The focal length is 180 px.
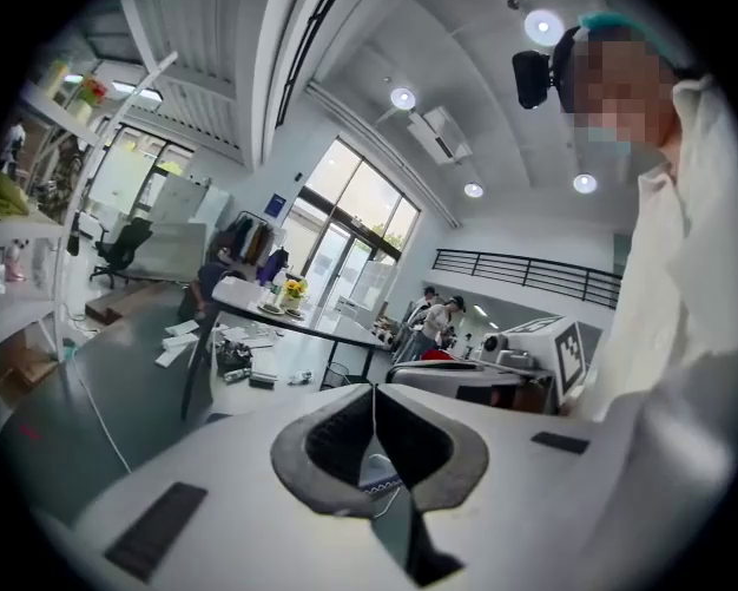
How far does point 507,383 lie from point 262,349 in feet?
7.255

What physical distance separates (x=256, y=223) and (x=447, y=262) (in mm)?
5743

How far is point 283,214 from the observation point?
138.89 inches

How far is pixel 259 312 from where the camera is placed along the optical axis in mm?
813

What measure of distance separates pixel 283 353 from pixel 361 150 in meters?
5.177

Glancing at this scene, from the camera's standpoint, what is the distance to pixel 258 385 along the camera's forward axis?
1264 mm

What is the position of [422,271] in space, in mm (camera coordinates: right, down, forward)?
(1908, -842, 6143)

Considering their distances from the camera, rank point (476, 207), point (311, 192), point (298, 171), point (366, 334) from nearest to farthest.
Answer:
1. point (366, 334)
2. point (298, 171)
3. point (311, 192)
4. point (476, 207)

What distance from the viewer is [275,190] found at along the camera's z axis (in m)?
3.290

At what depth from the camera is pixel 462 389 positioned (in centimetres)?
10.6

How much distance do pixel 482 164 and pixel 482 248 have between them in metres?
2.615

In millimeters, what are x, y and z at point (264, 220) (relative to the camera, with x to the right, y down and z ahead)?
(-2171, -1568, 3239)

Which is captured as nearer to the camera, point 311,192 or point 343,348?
point 343,348

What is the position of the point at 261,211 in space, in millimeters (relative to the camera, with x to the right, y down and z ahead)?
(-2294, -1778, 3251)

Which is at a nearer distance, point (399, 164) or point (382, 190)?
point (399, 164)

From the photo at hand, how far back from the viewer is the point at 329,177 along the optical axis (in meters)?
4.044

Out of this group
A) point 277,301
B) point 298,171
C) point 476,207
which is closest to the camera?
point 277,301

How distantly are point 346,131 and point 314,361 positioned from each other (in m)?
5.343

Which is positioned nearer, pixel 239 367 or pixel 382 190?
pixel 239 367

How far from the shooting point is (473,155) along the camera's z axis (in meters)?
3.927

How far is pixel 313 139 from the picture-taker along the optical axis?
3.349 meters

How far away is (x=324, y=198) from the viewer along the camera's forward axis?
413.5 cm

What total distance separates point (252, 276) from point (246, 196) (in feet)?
5.588
